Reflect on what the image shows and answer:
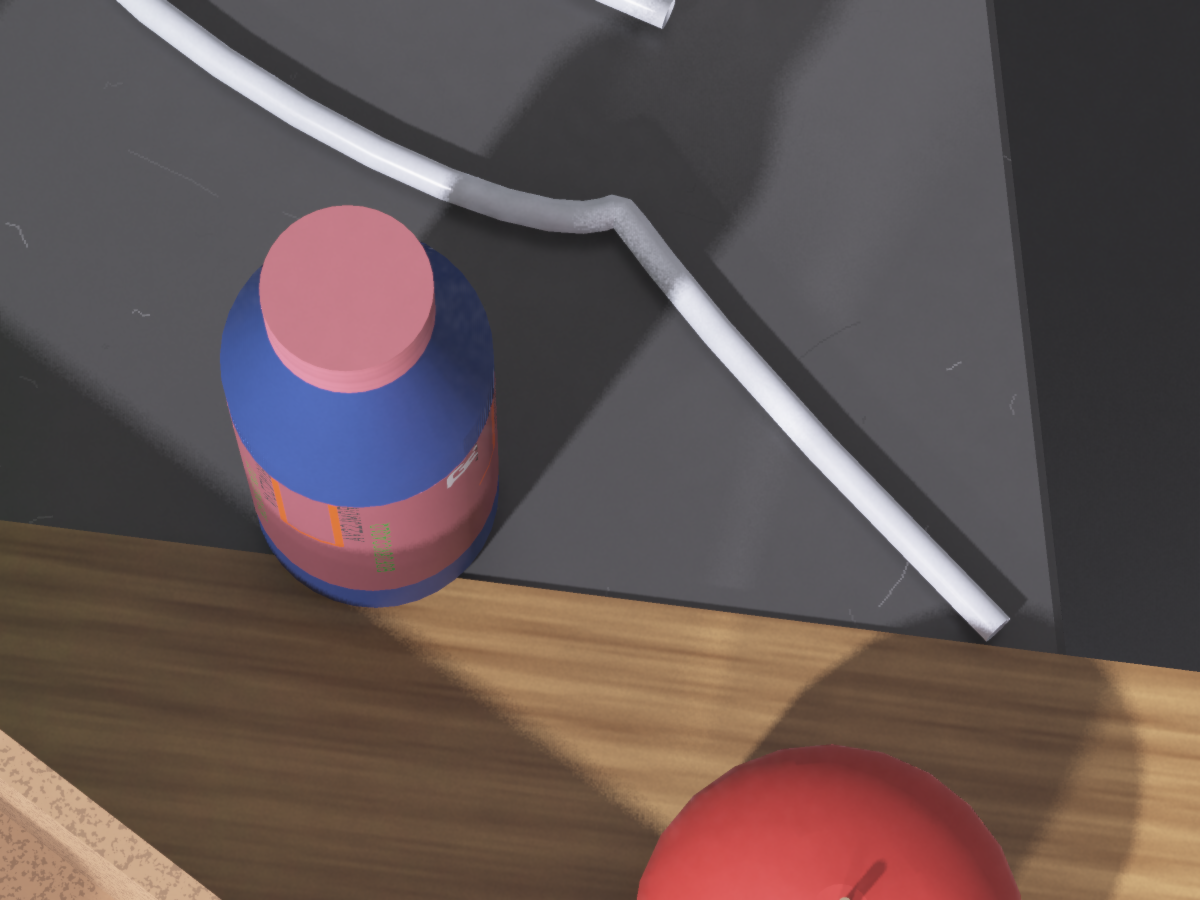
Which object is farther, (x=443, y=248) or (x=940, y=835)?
(x=443, y=248)

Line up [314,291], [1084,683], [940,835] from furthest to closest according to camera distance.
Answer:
[1084,683]
[940,835]
[314,291]

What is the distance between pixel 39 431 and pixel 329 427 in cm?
13.1

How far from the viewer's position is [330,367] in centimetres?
68.4

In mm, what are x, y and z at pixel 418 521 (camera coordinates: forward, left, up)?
(752, 34, -13)

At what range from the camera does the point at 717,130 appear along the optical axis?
33.08 inches

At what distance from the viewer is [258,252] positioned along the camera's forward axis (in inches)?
32.73

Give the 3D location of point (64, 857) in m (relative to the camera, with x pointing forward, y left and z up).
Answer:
(0.784, 0.105, -0.080)

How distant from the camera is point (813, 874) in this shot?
0.73 m

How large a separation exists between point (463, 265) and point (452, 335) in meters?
0.12

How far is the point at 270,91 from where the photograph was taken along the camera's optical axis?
0.83 m

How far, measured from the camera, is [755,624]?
0.81 meters

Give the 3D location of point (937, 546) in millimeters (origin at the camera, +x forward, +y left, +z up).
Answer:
(808, -68, -19)

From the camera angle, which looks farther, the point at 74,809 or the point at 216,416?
the point at 216,416

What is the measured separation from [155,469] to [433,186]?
3.22 inches

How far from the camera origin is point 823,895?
2.379ft

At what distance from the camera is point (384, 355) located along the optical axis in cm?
68.5

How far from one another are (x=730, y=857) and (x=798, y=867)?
13 mm

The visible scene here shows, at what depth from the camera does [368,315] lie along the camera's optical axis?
687mm

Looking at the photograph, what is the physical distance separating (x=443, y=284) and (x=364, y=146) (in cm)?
11.9

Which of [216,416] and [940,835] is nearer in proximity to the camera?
[940,835]

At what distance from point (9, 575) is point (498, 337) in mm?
111

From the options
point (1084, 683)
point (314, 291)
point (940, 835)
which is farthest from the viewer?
point (1084, 683)
